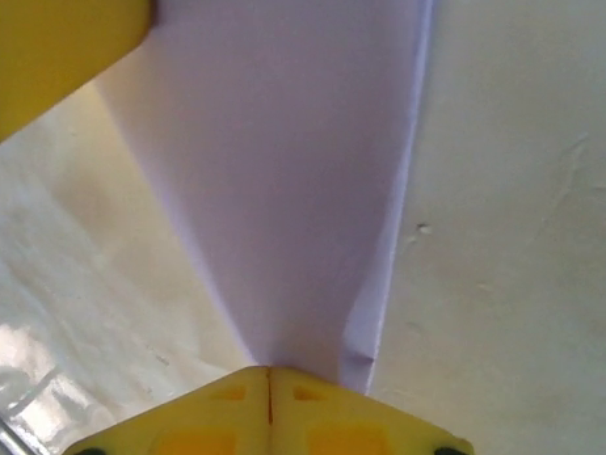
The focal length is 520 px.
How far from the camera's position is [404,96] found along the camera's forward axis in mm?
68

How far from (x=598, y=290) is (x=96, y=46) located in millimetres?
77

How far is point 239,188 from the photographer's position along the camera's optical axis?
0.303 ft

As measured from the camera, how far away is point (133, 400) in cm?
15.7

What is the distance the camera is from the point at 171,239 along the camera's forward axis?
111 millimetres

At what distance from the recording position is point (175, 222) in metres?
0.11

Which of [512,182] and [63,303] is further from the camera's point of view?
[63,303]

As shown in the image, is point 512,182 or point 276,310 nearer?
point 512,182

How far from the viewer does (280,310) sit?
99 mm

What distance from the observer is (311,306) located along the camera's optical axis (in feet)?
0.31

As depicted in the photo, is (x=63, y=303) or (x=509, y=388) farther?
(x=63, y=303)

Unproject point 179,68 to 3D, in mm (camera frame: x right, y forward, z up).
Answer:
(-22, 89, 28)

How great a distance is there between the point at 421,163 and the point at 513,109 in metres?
0.01

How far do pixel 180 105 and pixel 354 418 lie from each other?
0.06 metres

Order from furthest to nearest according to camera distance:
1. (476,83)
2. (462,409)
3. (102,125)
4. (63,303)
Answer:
(63,303) → (102,125) → (462,409) → (476,83)

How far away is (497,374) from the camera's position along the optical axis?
78mm

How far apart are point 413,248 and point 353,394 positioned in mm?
24

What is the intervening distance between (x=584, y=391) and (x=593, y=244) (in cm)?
2.1

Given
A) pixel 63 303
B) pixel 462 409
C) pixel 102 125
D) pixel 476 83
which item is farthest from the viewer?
pixel 63 303

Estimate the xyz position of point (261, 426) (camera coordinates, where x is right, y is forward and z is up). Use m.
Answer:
(-0.006, 0.070, -0.027)

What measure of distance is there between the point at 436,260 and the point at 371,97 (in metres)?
0.03

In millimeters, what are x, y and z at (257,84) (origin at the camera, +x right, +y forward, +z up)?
(-7, 80, 23)

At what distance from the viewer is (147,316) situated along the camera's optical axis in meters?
0.13
